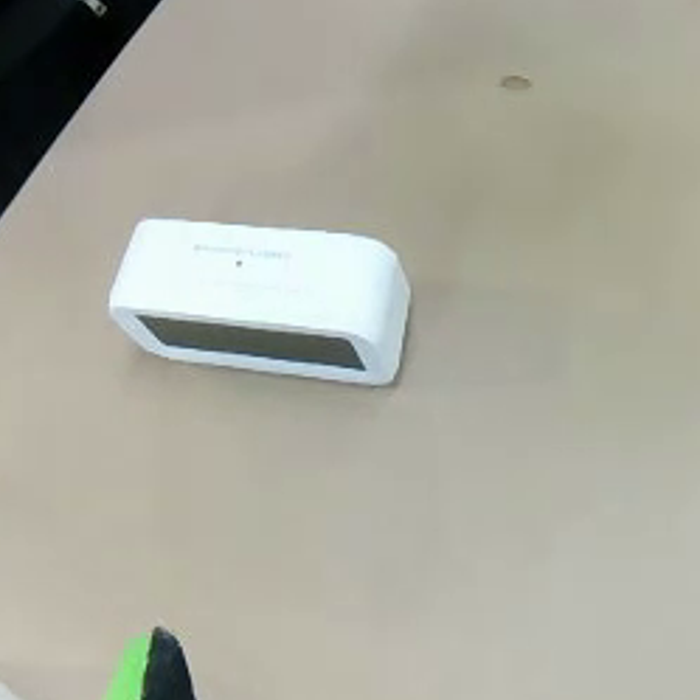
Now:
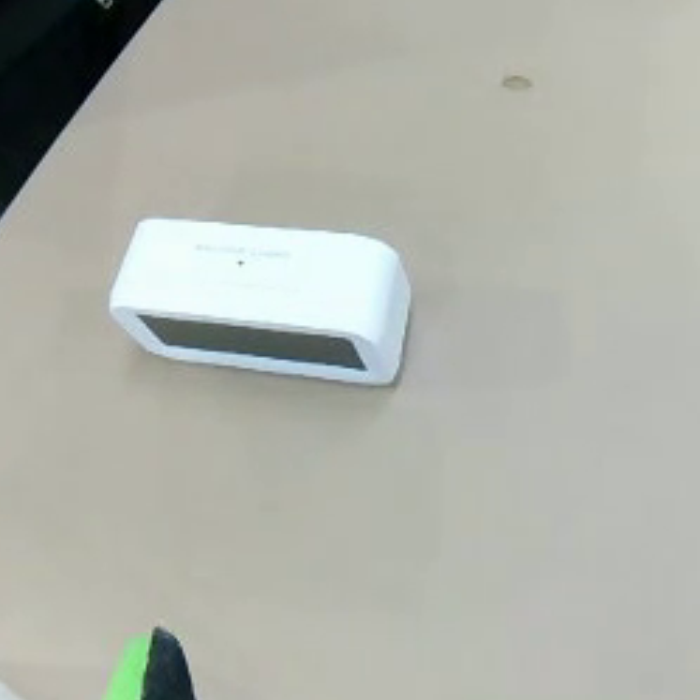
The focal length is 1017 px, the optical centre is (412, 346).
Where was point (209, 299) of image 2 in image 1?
[207, 300]
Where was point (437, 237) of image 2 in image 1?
[435, 237]
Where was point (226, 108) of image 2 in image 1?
[224, 108]
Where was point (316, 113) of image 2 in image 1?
[314, 114]
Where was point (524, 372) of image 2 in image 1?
[522, 372]
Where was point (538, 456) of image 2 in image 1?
[536, 457]
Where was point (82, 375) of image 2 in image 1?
[81, 376]
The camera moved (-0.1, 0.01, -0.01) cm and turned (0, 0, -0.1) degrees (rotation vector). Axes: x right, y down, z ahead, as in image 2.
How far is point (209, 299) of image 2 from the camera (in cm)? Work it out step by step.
In image 1: (207, 300)
Lens distortion: small
With the camera's turn undone = (207, 300) rotated by (0, 0, 0.1) degrees = (207, 300)
Disparity in x = 207 - 209 = -2 px, too small to triangulate
Estimated depth: about 45.6 cm
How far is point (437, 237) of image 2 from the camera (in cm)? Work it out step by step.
In image 1: (435, 237)
Lens distortion: small
With the camera's turn undone = (435, 237) rotated by (0, 0, 0.1) degrees = (435, 237)
Disparity in x = 435 - 437 = -2 px, too small to triangulate
Estimated depth: about 52.6 cm
